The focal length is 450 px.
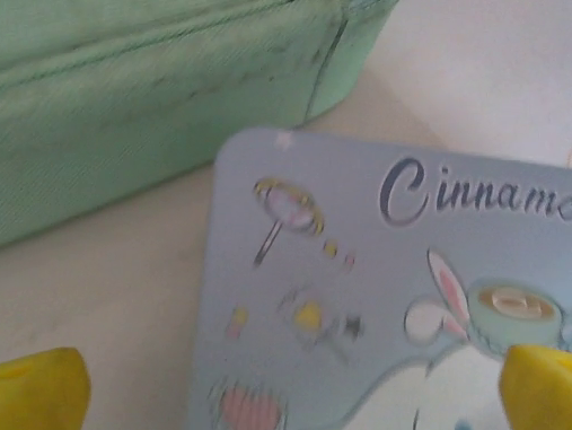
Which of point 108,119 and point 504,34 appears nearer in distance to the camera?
point 108,119

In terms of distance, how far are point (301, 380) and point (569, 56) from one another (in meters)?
0.263

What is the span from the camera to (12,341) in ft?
0.559

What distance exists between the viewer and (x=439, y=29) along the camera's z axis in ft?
0.825

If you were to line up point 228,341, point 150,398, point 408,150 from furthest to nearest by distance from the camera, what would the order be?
1. point 150,398
2. point 408,150
3. point 228,341

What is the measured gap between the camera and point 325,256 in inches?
4.77

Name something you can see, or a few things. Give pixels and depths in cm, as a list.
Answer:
- mint zip case [116, 81]: 12.5 cm
- Cinnamoroll tin [398, 296]: 12.2 cm

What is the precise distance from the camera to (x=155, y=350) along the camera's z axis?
6.99 inches

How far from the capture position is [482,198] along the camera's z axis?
134mm

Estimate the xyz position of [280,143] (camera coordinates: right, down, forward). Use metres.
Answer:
(-0.002, -0.021, 0.128)

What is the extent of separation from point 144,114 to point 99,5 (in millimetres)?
35

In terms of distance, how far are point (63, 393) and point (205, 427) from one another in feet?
0.113

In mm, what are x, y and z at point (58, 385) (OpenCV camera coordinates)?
(-44, 33, 85)

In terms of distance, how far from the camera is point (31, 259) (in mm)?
180

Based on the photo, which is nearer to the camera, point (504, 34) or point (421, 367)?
point (421, 367)

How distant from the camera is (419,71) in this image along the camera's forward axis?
0.789 ft

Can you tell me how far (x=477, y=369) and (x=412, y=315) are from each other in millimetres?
23

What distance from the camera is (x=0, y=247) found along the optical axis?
179mm
